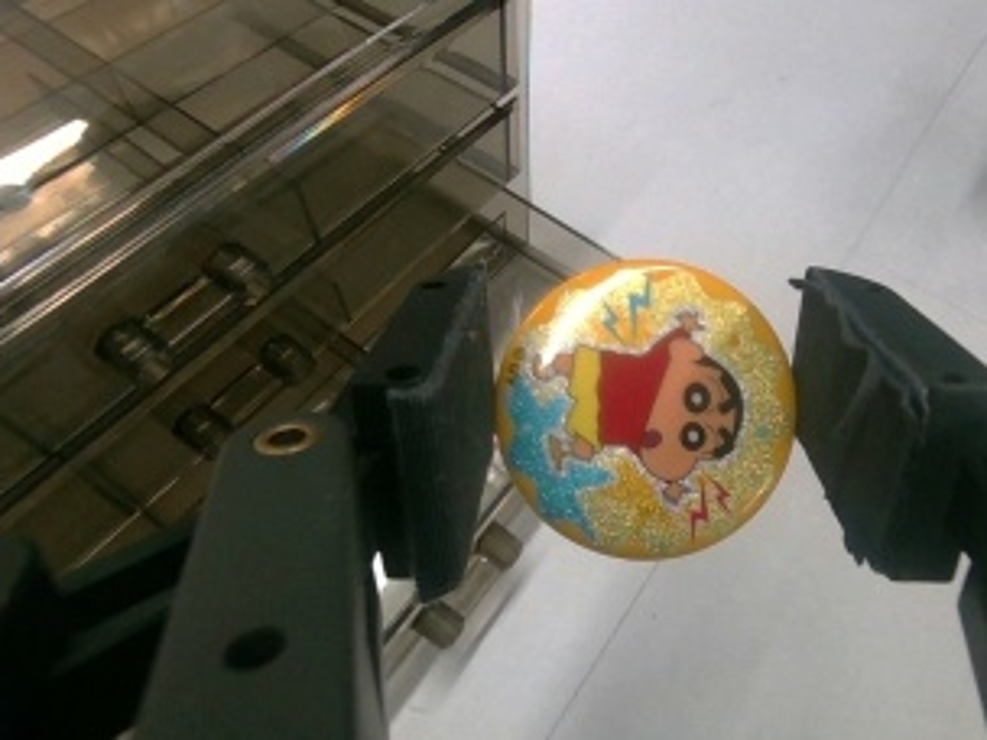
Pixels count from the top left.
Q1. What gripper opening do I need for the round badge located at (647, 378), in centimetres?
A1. 4.0 centimetres

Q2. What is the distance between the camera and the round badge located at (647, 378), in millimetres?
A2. 93 millimetres

